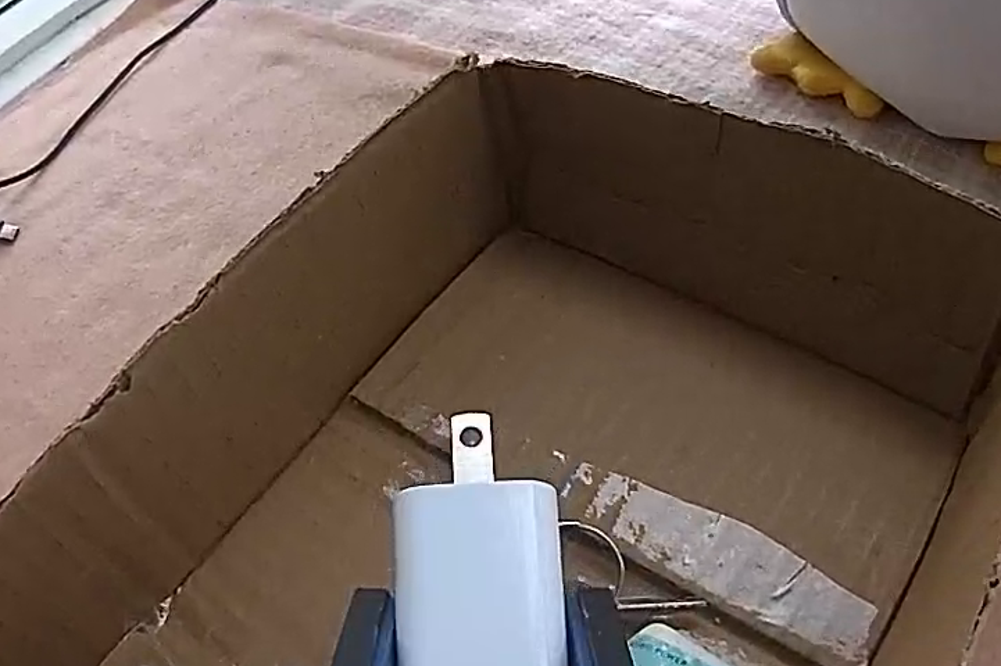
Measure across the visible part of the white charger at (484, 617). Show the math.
Real size ≈ 2.1 cm
Edges: (396, 622), (563, 613)
Size in pixels = √((563 - 396)² + (622 - 613)²) = 167 px
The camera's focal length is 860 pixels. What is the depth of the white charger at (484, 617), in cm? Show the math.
Depth = focal length × real size / size in pixels = 860 × 2.1 / 167 = 10.8 cm
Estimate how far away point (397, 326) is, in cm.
24.7
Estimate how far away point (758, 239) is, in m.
0.212
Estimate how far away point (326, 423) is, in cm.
23.6
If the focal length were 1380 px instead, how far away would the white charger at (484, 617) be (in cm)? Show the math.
Depth = focal length × real size / size in pixels = 1380 × 2.1 / 167 = 17.4 cm
